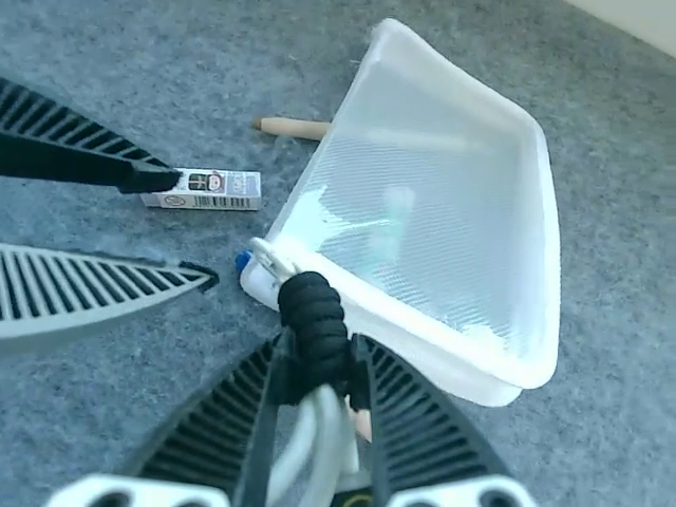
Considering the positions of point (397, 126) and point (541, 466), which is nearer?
point (541, 466)

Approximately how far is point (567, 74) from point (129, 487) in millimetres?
402

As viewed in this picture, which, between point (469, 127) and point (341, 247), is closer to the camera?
point (341, 247)

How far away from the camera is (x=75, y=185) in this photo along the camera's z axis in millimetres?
251

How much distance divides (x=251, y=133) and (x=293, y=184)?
43 mm

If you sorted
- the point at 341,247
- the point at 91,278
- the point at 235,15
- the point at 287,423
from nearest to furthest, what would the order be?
the point at 91,278 → the point at 287,423 → the point at 341,247 → the point at 235,15

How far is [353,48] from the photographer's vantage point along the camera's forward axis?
13.47 inches

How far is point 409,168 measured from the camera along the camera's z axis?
0.287 meters

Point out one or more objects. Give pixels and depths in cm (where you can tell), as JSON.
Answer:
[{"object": "small white rectangular box", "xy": [202, 189], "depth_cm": 24.6}, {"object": "translucent white mesh pouch", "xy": [433, 211]}, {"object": "small metal ring", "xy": [265, 257]}]

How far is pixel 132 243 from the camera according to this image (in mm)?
242

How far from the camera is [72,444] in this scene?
0.196 metres

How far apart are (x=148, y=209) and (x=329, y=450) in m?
0.187

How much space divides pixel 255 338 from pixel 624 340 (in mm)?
201

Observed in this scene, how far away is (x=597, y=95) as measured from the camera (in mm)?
366

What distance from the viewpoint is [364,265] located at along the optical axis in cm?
24.5

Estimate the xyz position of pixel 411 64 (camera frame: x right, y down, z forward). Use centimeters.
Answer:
(3.9, -12.0, 30.4)

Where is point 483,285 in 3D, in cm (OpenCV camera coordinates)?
(7.2, 1.7, 25.7)

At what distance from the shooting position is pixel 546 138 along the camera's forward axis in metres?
0.332
